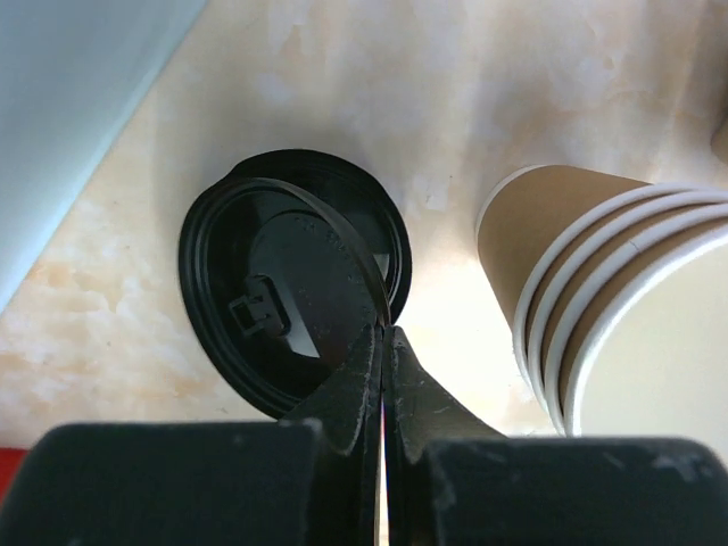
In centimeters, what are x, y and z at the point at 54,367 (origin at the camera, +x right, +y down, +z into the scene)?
(-15.5, 4.8, 25.1)

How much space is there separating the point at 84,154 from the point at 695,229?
0.714 ft

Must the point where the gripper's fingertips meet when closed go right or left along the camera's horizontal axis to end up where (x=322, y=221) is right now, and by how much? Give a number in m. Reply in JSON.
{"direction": "left", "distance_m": 0.021}

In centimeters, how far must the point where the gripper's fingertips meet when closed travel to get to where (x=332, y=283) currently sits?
3.8

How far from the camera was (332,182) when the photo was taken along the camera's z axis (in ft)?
0.69

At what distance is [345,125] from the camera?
213 millimetres

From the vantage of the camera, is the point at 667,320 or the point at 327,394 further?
the point at 667,320

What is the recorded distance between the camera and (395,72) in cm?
20.5

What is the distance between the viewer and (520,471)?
31mm

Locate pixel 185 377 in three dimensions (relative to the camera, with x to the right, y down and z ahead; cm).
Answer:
(-9.2, 5.4, 25.8)

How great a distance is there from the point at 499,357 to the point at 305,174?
14.6 centimetres

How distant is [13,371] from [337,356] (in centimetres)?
17.9

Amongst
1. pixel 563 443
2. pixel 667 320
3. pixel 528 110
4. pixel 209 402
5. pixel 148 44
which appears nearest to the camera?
pixel 563 443

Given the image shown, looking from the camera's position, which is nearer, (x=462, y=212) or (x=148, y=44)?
(x=148, y=44)

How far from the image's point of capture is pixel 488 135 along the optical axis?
0.719 ft

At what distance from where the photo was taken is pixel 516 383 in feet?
0.91

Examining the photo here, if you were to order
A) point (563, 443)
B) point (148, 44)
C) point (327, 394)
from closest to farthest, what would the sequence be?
point (563, 443), point (327, 394), point (148, 44)

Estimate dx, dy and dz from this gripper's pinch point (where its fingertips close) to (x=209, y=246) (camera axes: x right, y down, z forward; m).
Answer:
(-0.065, -0.030, 0.042)

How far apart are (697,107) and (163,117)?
23.9cm

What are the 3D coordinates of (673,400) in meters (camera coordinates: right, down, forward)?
(0.089, 0.037, 0.137)

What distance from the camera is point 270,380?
0.644ft

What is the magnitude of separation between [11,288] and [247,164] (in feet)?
0.41

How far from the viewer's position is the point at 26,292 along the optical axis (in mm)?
233

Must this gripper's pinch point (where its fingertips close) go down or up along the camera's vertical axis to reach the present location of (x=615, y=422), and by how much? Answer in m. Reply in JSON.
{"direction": "down", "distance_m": 0.022}

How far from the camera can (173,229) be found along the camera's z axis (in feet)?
0.74

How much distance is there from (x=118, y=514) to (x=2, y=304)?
254 mm

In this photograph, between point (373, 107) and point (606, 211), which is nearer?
point (606, 211)
